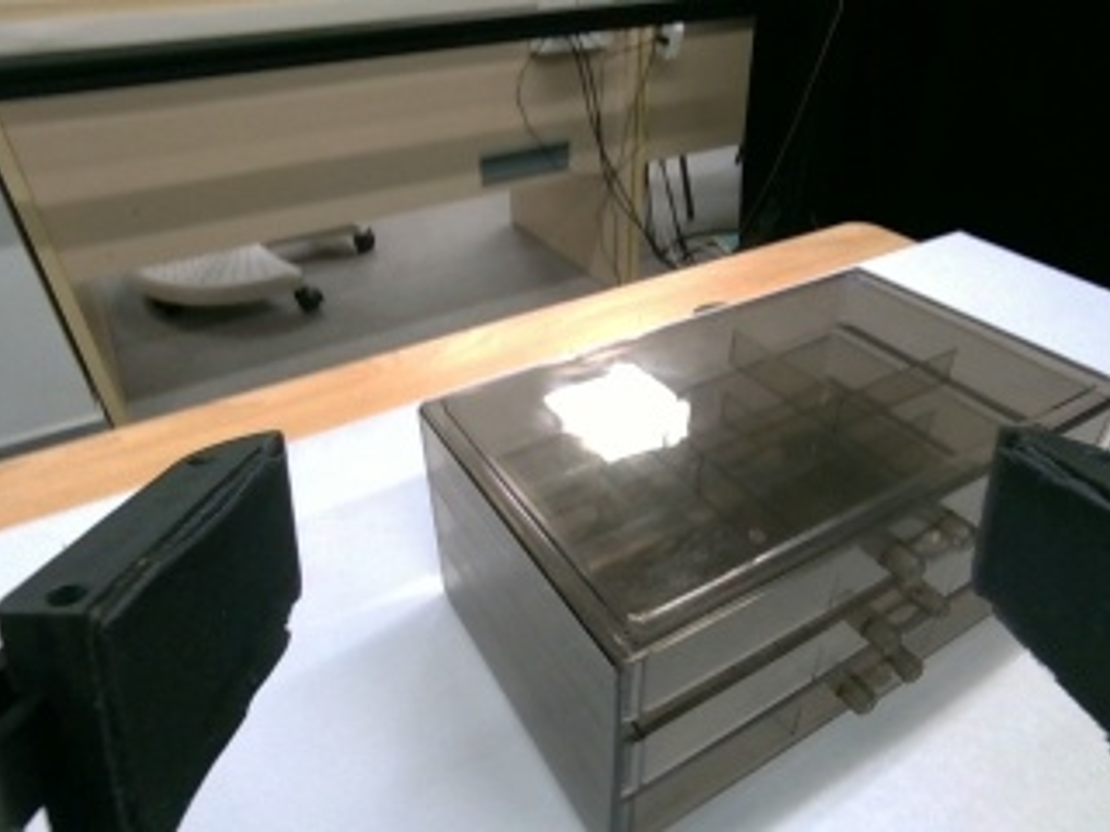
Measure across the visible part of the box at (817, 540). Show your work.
Physical span ≈ 16.6 cm
Edges: (694, 321), (900, 687)
Span in the image = √((900 − 694)² + (687 − 321)²) = 420 px
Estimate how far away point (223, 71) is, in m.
0.927
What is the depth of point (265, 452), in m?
0.086
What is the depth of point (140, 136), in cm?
117.9
